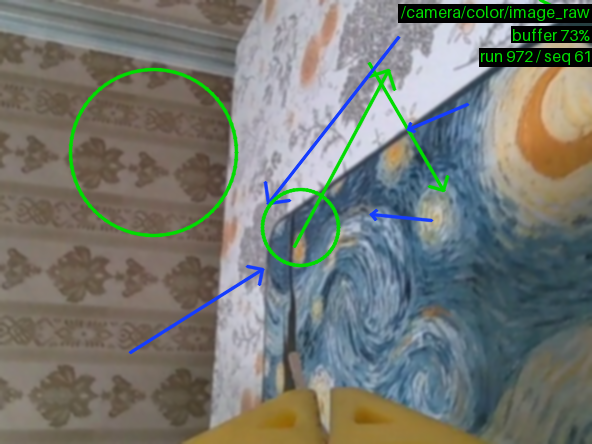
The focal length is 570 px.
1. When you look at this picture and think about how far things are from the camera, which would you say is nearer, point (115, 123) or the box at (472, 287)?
box at (472, 287)
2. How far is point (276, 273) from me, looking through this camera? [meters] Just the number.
0.223
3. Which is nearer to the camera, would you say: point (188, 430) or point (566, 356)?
point (566, 356)
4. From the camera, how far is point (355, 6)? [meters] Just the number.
0.375
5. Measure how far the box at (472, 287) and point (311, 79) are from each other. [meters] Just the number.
0.356
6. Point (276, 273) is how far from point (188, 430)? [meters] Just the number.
0.561
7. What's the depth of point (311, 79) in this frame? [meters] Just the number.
0.441
